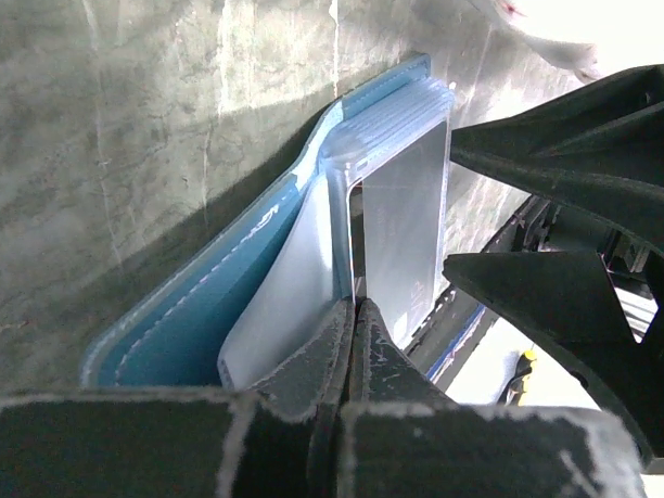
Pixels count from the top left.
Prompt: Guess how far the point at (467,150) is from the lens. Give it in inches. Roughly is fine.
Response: 7 in

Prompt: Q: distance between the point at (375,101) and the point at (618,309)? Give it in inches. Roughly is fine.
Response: 6 in

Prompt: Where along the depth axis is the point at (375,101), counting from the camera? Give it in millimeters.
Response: 146 mm

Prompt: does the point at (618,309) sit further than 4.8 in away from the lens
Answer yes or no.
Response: yes

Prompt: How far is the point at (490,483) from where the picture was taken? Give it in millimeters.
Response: 29 mm

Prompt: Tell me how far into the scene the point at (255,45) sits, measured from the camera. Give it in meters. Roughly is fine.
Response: 0.11 m

